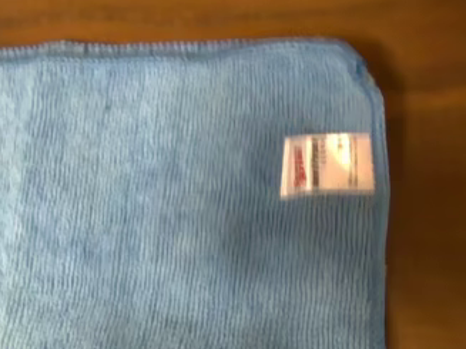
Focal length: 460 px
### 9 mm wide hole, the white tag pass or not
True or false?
false

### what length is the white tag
31 mm or so.

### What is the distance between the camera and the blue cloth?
It's 182 mm away.

